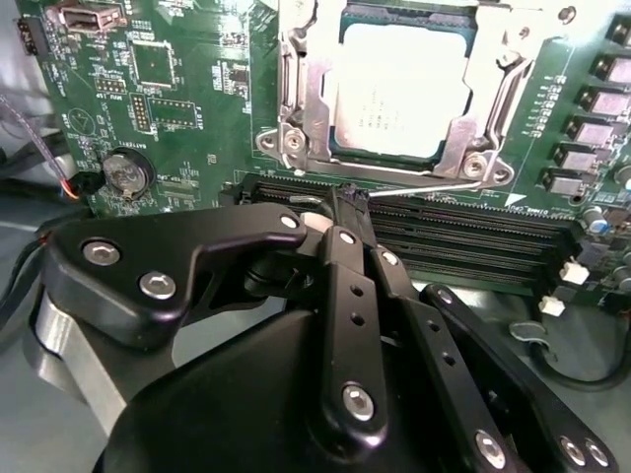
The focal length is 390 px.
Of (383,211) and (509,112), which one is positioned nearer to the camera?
(509,112)

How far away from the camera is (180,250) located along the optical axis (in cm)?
8.2

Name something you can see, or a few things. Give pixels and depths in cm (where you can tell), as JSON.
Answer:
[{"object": "coin battery", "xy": [126, 174], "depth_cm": 17.7}, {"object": "thin silver locking lever", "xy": [434, 186]}, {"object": "cpu cover", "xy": [297, 99], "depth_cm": 14.2}]

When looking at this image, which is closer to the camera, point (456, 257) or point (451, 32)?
point (451, 32)

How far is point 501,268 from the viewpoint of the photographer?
178mm

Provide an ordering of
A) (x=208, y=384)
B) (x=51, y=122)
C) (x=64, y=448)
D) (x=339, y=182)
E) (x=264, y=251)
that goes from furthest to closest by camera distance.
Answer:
1. (x=51, y=122)
2. (x=339, y=182)
3. (x=64, y=448)
4. (x=264, y=251)
5. (x=208, y=384)

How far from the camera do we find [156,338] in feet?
0.225

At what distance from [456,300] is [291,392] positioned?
0.244 feet

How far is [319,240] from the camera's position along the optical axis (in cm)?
12.0

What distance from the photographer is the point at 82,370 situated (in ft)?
0.222

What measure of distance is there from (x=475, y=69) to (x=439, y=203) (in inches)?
2.21

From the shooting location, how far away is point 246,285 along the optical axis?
0.110m

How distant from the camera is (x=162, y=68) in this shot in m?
0.150

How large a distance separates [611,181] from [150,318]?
16.6cm

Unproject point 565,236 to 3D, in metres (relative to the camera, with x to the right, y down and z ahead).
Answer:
(0.103, 0.001, 0.159)

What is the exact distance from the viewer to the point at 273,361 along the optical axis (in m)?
0.072

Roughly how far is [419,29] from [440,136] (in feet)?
0.122

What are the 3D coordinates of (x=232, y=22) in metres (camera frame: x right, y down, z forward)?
(-0.029, -0.074, 0.135)
